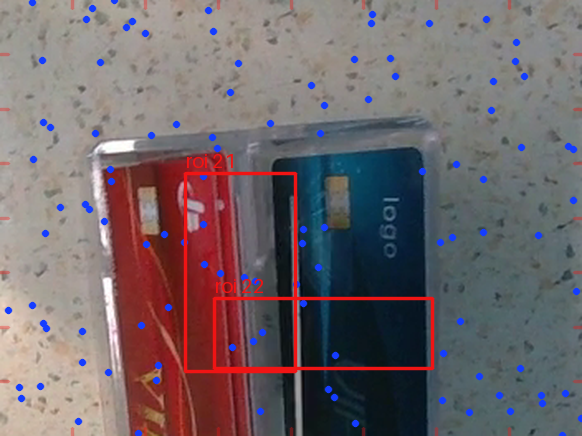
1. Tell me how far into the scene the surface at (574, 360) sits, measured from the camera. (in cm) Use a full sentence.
From the viewpoint of this photo, the surface at (574, 360) is 18.1 centimetres away.
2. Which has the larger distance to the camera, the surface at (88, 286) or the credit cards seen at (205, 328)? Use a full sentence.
Looking at the surface at (88, 286) and the credit cards seen at (205, 328), the one further back is the surface at (88, 286).
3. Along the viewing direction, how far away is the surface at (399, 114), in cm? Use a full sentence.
The photo places the surface at (399, 114) at a depth of 17.7 centimetres.
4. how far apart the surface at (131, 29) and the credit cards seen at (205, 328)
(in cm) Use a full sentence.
The segment joining the surface at (131, 29) and the credit cards seen at (205, 328) has a length of 8.6 centimetres.
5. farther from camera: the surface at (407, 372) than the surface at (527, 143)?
No
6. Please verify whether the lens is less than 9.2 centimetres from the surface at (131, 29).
No
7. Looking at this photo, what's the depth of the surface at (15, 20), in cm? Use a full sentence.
From the lens, the surface at (15, 20) is about 17.6 centimetres away.
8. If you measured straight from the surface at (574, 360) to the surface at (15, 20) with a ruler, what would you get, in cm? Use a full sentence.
Taking depth into account, the surface at (574, 360) and the surface at (15, 20) are 17.9 centimetres apart.
